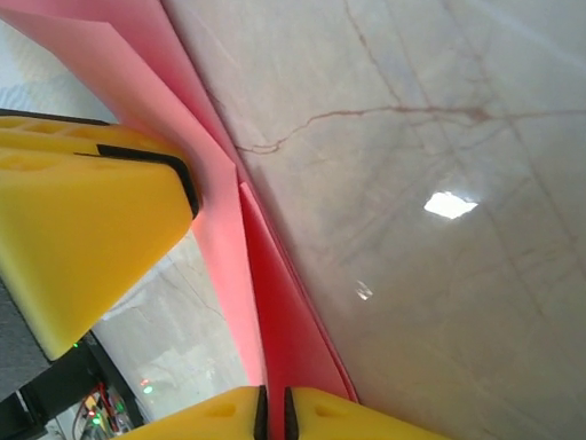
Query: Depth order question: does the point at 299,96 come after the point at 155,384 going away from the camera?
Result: No
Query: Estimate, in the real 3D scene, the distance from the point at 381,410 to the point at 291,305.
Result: I get 2.6 centimetres.
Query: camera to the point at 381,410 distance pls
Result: Roughly 8.3 centimetres.
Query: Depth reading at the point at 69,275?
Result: Its depth is about 7.9 centimetres.
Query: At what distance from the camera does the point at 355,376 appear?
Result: That's 8.5 centimetres.
